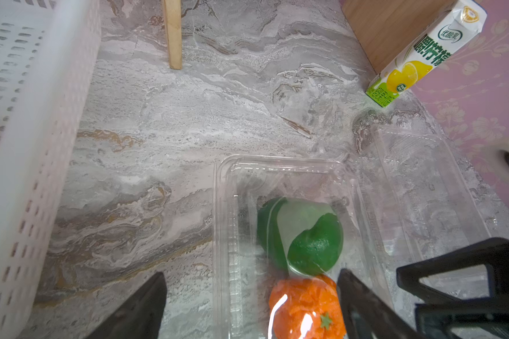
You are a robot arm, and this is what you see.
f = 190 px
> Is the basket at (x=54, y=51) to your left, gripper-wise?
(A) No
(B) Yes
(B)
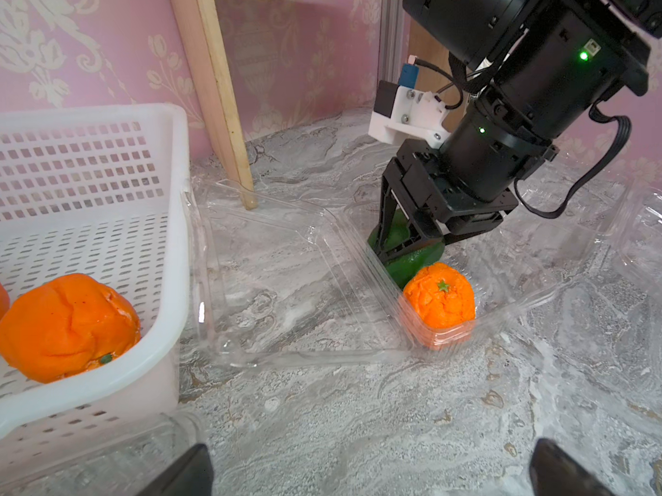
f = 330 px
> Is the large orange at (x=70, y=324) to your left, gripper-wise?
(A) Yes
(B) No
(A)
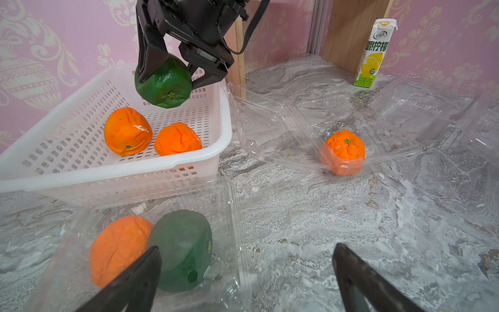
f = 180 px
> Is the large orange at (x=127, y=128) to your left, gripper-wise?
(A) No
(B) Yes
(B)
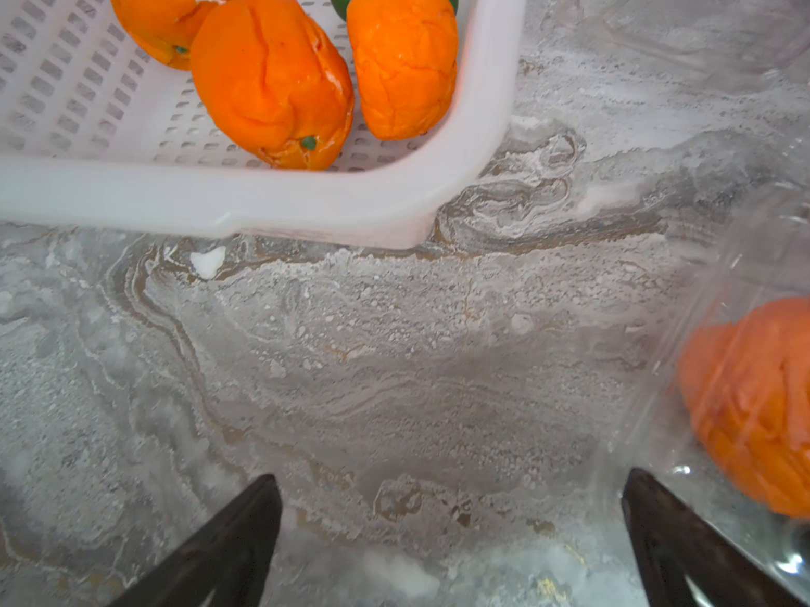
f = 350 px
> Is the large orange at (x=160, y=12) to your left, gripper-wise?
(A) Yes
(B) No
(A)
